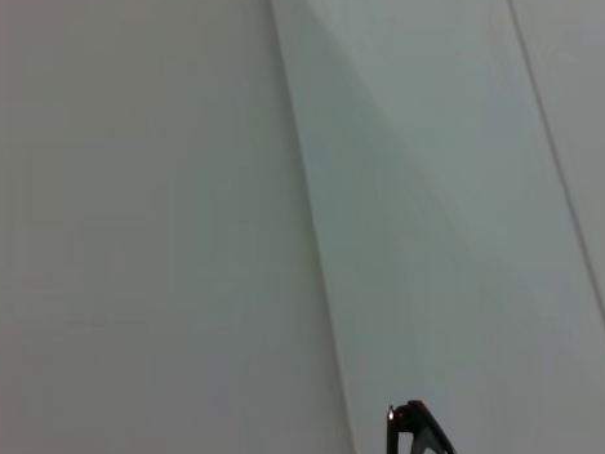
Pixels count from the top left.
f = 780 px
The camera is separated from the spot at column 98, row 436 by 28 in.
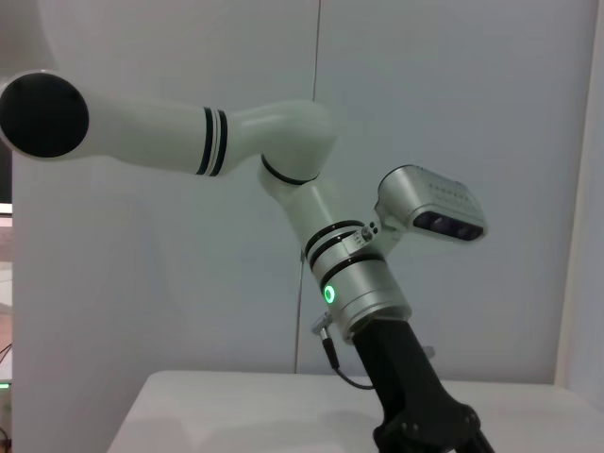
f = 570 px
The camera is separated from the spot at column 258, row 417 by 24 in.
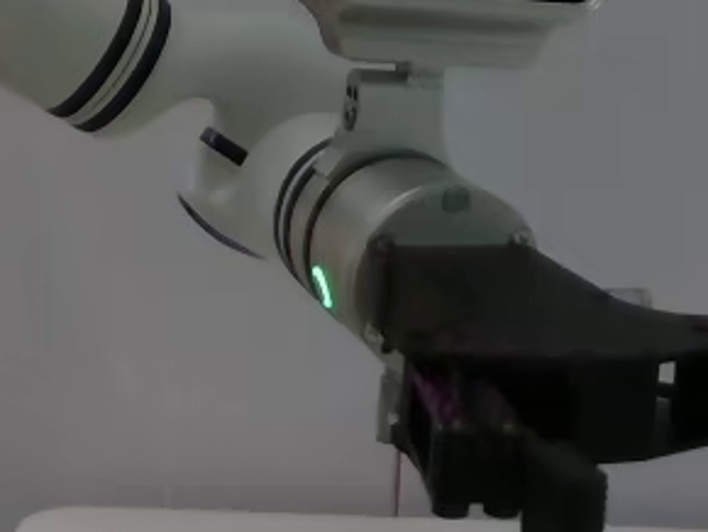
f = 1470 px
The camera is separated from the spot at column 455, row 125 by 29 in.
